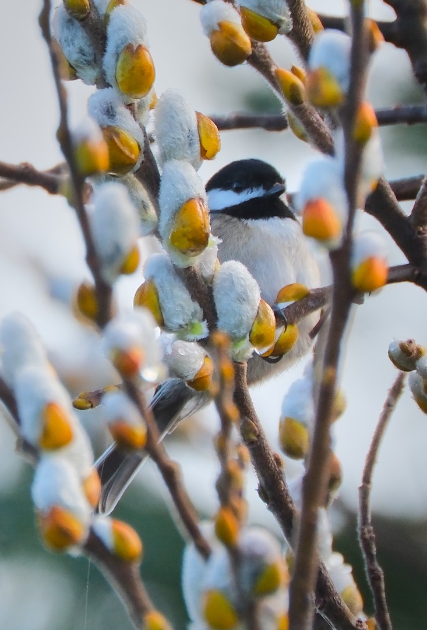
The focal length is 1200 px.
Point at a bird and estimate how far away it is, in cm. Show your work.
Pixel: (271, 267)
Edges: (110, 511), (284, 181)
Span in the image = sqrt((284 - 110)^2 + (511 - 181)^2) = 373 px
Physical span ≈ 11.5 cm
Depth = focal length * physical span / span in the image = 1200 * 11.5 / 373 = 37.0 cm
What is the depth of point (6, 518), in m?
0.387
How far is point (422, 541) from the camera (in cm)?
39.8
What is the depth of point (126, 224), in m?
0.172
